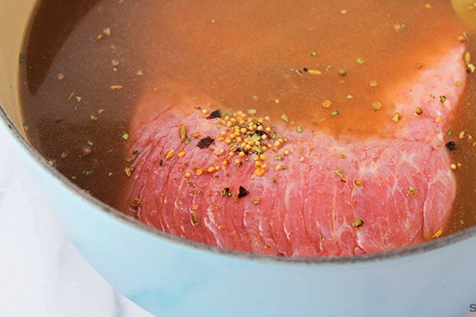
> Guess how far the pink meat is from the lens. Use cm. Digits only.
52.8
